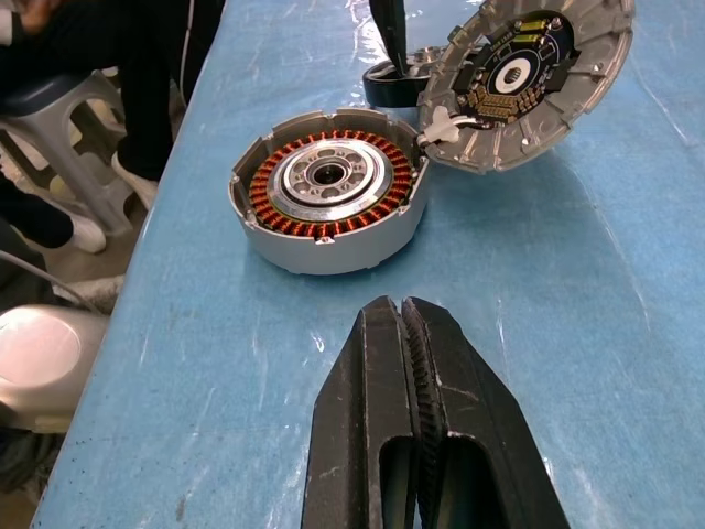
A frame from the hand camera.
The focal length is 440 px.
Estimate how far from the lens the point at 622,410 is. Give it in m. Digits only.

0.157

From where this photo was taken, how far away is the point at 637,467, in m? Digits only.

0.146

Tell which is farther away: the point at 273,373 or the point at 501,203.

point at 501,203

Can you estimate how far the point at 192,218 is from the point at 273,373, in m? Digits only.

0.105

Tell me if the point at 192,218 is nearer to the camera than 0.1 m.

Nope.

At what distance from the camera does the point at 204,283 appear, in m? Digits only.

0.210

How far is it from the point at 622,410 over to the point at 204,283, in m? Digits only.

0.180

